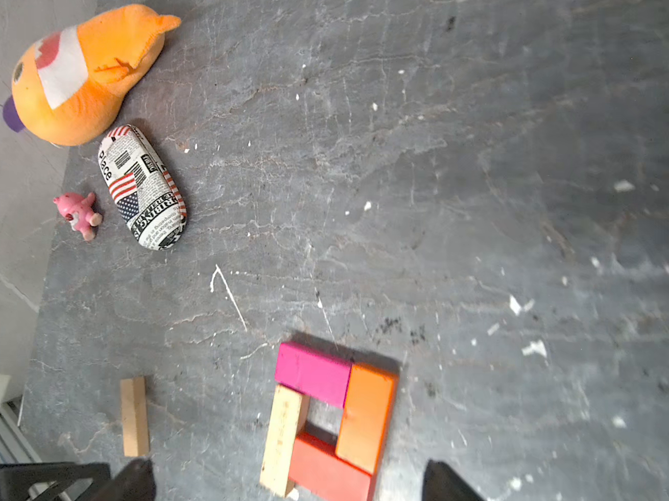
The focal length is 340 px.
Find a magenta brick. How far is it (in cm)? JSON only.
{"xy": [312, 373], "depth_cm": 25.2}
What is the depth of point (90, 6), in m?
0.532
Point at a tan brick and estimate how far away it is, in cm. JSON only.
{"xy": [284, 440], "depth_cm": 26.2}
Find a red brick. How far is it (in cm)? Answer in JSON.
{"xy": [330, 478], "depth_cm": 23.9}
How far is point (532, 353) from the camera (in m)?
0.194
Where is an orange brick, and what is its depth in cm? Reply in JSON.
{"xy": [366, 417], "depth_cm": 22.9}
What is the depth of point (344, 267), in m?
0.260
